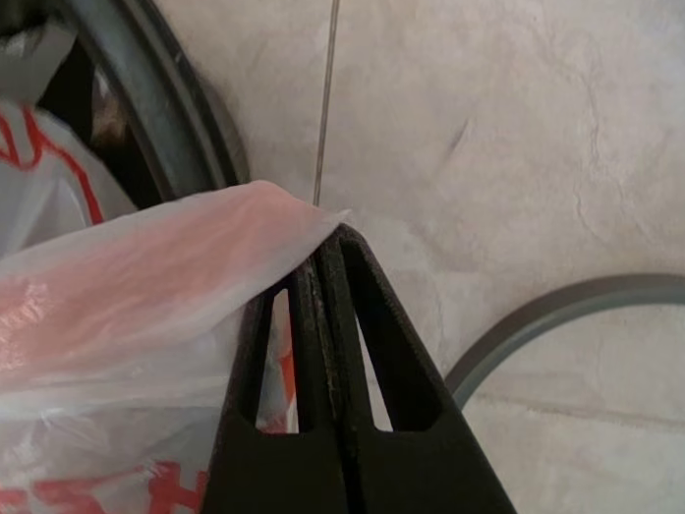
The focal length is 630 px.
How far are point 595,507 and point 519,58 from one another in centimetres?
27.4

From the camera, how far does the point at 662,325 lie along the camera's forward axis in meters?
0.376

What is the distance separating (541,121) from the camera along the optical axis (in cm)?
35.6

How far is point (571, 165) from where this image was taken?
1.183ft

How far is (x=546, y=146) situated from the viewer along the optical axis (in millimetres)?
359

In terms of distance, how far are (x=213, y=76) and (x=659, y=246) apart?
10.48 inches

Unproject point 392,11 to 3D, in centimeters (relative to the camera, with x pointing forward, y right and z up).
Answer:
(34.2, 2.5, 13.1)

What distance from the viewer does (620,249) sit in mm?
369

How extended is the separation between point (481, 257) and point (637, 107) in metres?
0.112

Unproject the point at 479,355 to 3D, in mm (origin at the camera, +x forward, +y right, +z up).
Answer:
(385, 79, -58)

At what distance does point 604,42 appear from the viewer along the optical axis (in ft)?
1.124

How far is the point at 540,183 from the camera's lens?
1.193 ft

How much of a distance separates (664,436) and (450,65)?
0.251 meters

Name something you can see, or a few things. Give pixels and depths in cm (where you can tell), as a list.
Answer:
- grey ring [611, 294]
- bin [149, 101]
- tiled floor [534, 101]: 35.4 cm

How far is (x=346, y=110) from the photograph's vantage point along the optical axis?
1.176 feet
